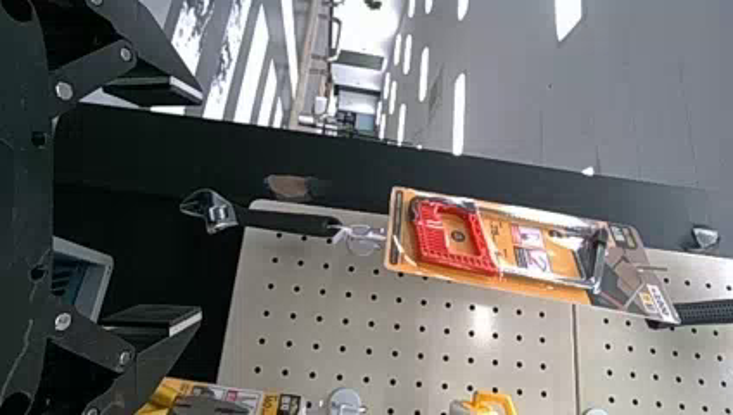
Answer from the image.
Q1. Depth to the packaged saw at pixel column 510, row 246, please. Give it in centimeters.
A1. about 39.4cm

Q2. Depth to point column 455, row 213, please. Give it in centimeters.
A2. about 41.2cm

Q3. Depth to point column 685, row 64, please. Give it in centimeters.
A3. about 220.2cm

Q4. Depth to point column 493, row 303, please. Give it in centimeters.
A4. about 44.1cm

